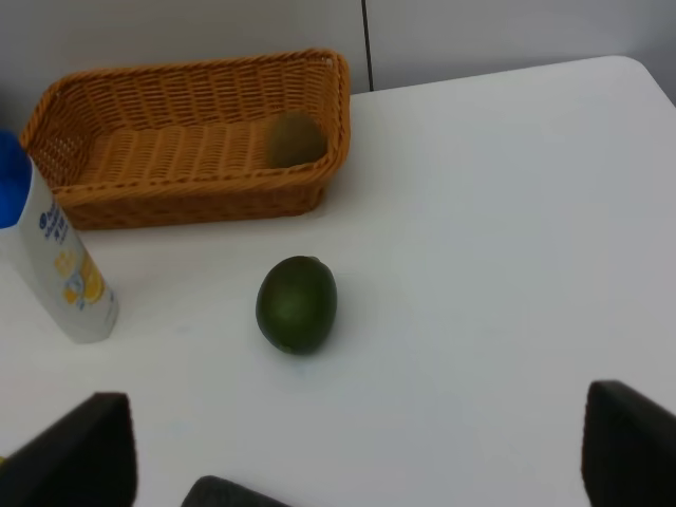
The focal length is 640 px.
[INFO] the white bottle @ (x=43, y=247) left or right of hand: left
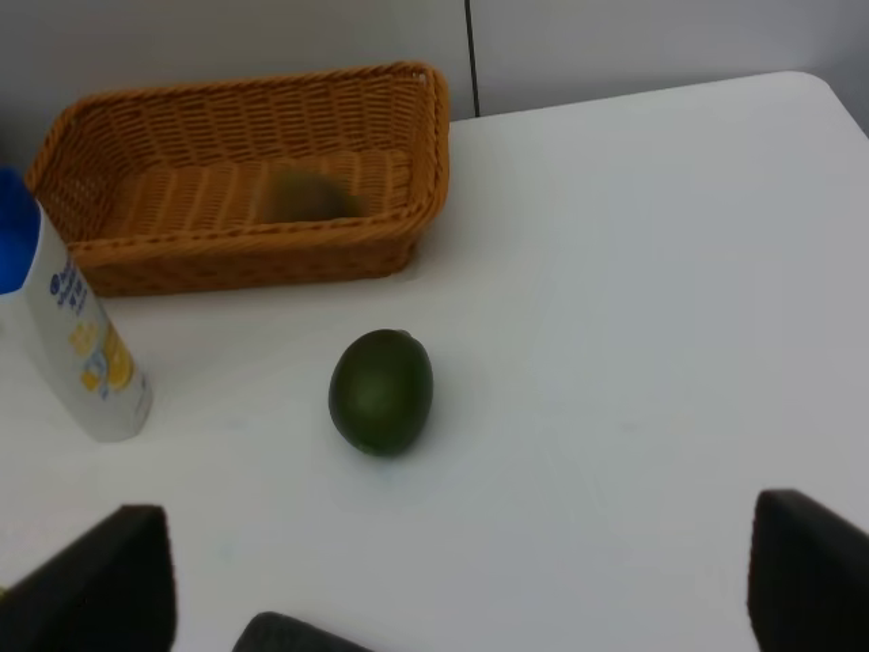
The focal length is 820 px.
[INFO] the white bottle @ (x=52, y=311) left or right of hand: left
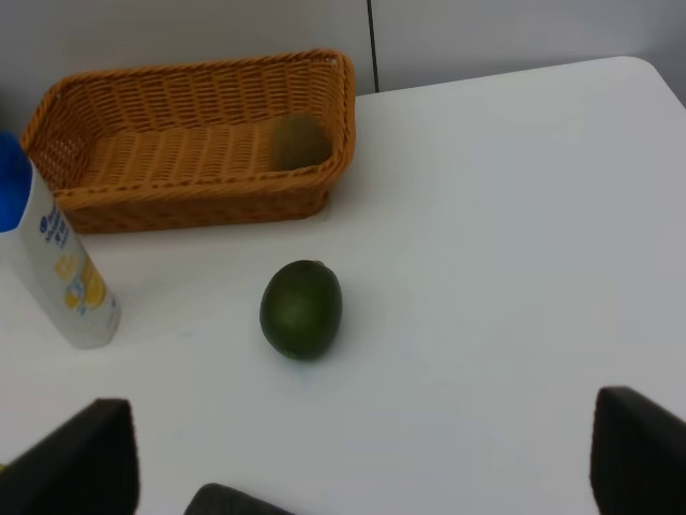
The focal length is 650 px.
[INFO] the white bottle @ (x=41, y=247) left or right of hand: left
